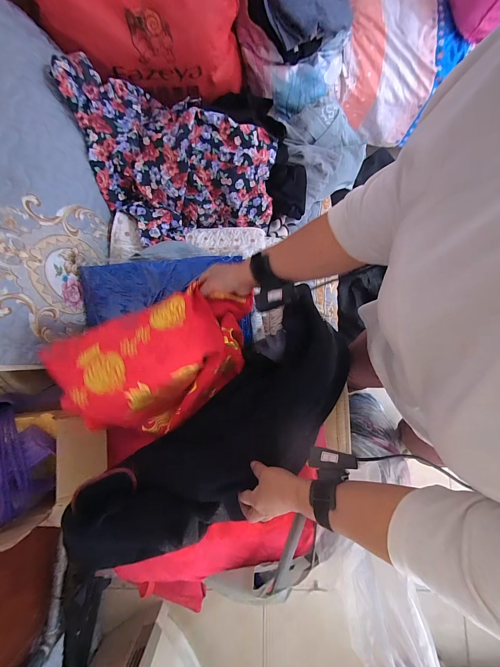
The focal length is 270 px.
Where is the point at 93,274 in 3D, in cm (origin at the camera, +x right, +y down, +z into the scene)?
(-31.6, -12.0, 55.0)

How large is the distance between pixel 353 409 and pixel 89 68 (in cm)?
120.2

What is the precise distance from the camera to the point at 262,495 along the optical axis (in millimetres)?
415

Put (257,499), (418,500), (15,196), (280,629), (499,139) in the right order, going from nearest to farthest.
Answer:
(499,139) < (418,500) < (257,499) < (15,196) < (280,629)

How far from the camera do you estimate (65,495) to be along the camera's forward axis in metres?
0.46

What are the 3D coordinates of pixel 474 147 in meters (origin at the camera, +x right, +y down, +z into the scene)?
(0.148, -0.123, 0.179)

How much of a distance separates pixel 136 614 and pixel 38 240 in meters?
1.37

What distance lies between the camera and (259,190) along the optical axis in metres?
0.69

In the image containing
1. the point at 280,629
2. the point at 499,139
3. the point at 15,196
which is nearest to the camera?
the point at 499,139

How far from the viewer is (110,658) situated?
3.066ft

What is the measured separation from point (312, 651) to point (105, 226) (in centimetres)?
170.5

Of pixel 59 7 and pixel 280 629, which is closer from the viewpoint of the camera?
pixel 59 7

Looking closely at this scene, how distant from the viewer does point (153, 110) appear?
2.177 feet

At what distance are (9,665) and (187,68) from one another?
64.90 inches

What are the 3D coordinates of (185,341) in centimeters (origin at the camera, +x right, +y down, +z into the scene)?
(-11.1, 1.3, 47.0)

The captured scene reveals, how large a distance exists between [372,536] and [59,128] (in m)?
0.82

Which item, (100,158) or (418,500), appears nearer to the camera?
(418,500)

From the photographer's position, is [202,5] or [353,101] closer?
[202,5]

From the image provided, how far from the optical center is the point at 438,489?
306 millimetres

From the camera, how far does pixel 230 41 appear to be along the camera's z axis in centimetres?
64.6

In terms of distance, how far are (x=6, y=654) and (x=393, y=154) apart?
216.7cm

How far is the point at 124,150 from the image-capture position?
55.7 cm

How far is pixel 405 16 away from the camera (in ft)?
2.80
